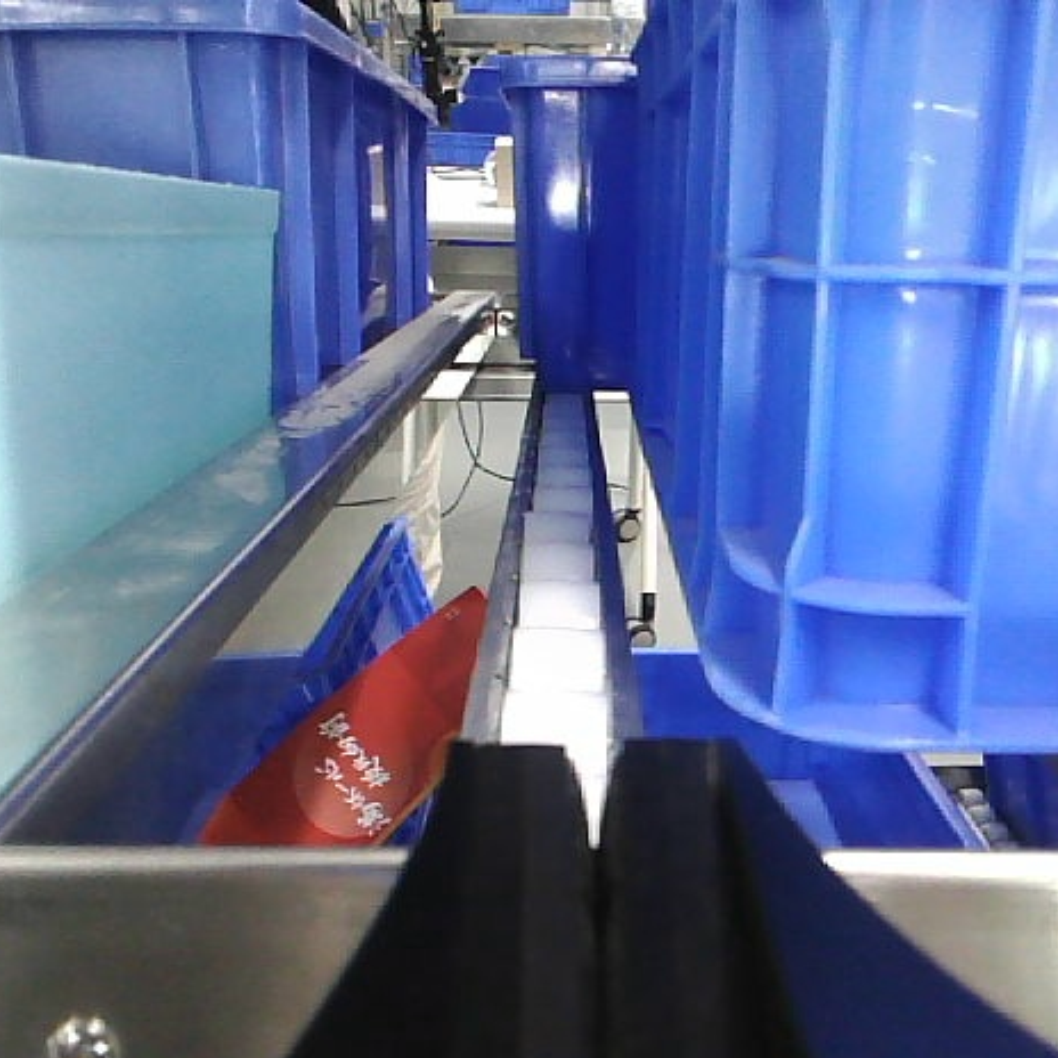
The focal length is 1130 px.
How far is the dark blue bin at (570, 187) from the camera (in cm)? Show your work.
Physical size ≈ 16.9 cm
Endpoints: (568, 57), (574, 389)
Size in pixels = √((574 − 568)² + (389 − 57)²) = 332 px
Distance from the camera = focal length × physical size / size in pixels = 1130 × 16.9 / 332 = 57.5 cm
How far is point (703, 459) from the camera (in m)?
0.273
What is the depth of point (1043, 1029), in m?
0.158
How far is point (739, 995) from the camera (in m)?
0.077
